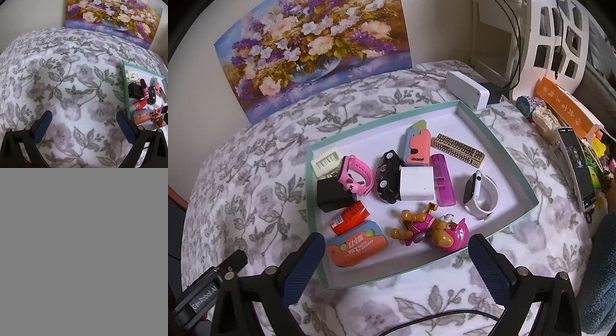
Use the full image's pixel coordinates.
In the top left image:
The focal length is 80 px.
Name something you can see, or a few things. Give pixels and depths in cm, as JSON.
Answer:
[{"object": "cloth", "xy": [71, 79], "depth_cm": 23.6}]

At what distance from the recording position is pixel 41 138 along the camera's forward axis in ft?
0.206

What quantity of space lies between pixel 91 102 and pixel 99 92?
0.128ft

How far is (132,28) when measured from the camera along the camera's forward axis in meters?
0.328

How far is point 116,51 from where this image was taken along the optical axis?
320 millimetres

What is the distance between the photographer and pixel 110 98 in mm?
214

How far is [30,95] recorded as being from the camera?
0.203 meters

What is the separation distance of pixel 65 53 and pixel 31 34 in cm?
42.9

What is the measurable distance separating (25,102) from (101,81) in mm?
249

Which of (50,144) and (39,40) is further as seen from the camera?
(39,40)

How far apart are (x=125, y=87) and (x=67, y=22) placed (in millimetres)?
502

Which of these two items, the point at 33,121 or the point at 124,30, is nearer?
the point at 33,121

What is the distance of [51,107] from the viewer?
0.631ft

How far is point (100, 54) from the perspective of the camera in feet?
0.971

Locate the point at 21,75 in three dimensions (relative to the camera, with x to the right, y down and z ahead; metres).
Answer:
(-0.242, -0.037, 0.236)

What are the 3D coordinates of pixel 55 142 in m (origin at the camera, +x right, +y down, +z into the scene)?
(-0.070, 0.143, 0.148)

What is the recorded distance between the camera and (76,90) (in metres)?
0.221

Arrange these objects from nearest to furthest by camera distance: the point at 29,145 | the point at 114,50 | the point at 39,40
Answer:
the point at 29,145
the point at 114,50
the point at 39,40
